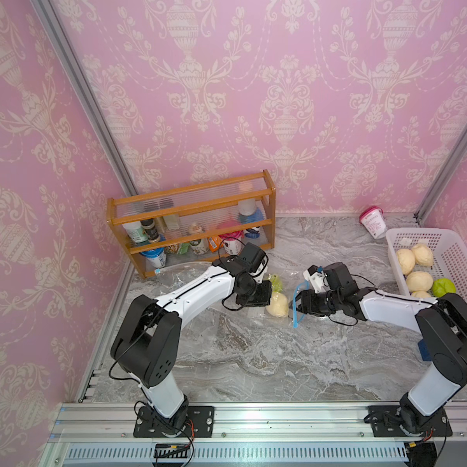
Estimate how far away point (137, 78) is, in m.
0.84
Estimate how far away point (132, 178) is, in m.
1.11
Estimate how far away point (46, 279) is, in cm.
72.8
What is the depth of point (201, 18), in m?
0.73
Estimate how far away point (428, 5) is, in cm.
70.5
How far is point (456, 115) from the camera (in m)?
0.92
